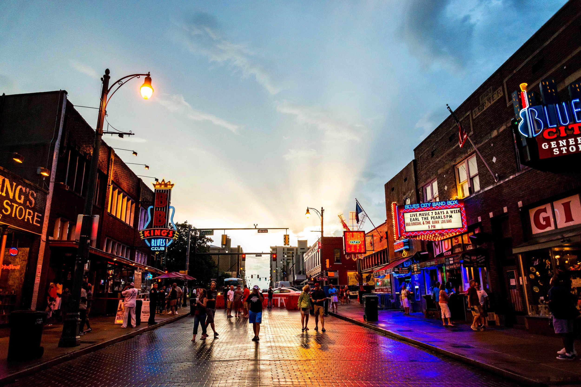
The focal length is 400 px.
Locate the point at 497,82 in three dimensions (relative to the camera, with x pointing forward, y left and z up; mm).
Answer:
(17312, -8921, 4809)

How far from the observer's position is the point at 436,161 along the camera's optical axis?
23.1m

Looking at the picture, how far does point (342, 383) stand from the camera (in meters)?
7.20

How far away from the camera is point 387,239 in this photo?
3562 centimetres

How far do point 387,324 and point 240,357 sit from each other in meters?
9.29

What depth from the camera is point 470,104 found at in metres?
19.4

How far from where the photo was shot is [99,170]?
2473cm

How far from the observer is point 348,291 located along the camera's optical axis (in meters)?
45.3

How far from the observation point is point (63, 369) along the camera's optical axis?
877cm

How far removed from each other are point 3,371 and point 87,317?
8052mm

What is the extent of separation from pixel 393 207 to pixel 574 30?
1087 cm

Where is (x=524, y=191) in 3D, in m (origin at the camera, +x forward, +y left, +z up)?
(15.12, -8.83, 0.09)

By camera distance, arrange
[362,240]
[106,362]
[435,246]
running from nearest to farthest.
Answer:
[106,362] < [435,246] < [362,240]

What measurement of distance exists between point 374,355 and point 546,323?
6728 millimetres

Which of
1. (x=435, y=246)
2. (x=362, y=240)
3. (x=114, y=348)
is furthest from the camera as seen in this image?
(x=362, y=240)

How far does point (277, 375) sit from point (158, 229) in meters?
24.3

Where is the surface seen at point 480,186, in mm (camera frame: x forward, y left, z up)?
(18500, -8740, 338)

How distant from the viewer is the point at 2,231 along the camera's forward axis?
14703mm

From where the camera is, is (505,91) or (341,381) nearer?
(341,381)

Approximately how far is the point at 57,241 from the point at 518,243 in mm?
19277

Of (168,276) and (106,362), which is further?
(168,276)

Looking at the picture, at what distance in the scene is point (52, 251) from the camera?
61.5ft

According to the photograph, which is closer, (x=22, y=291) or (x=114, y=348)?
(x=114, y=348)
